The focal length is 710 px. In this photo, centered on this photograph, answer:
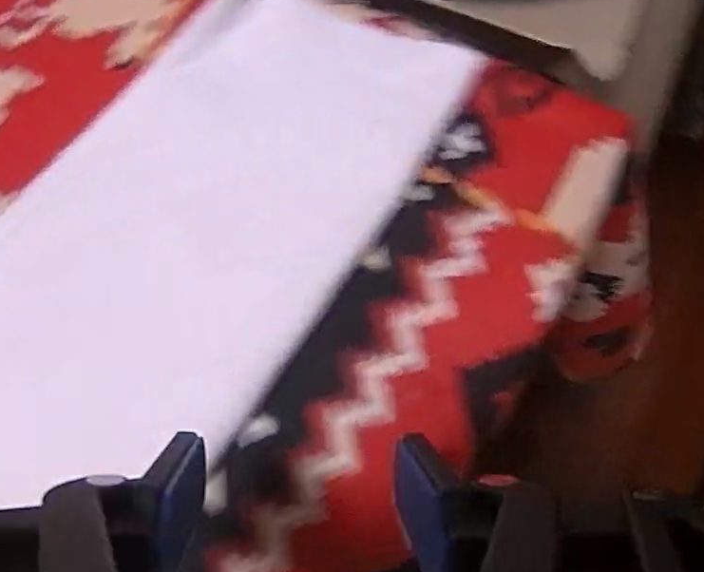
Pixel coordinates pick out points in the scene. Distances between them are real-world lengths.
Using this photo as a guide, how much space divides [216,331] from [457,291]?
8.4 centimetres

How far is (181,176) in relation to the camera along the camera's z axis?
26.5cm

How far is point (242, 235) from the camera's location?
0.829 feet

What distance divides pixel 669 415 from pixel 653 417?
0.020 m

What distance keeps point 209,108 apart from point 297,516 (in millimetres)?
164

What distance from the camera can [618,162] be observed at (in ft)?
0.845

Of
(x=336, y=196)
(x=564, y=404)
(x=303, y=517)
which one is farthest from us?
(x=564, y=404)

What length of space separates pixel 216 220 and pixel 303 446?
3.53 inches

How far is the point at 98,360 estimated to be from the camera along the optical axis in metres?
0.239

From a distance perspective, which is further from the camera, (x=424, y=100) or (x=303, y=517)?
(x=424, y=100)

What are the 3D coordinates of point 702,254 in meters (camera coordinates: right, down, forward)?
(0.433, -0.038, 0.790)

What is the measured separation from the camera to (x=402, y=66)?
27.6cm

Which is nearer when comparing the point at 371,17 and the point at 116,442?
the point at 116,442

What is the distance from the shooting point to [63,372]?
0.238 metres

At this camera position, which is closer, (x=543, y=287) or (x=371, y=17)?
(x=543, y=287)

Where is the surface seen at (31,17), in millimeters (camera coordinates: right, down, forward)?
(-163, -139, 315)

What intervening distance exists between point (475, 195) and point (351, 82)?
0.070m

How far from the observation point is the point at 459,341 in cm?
23.4

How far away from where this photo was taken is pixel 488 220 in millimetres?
249

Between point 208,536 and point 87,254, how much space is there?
11.6 centimetres

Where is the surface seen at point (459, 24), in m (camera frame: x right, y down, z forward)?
(0.066, -0.156, 0.397)

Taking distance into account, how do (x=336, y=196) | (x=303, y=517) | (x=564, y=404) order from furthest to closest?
(x=564, y=404) → (x=336, y=196) → (x=303, y=517)

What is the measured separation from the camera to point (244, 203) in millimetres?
258
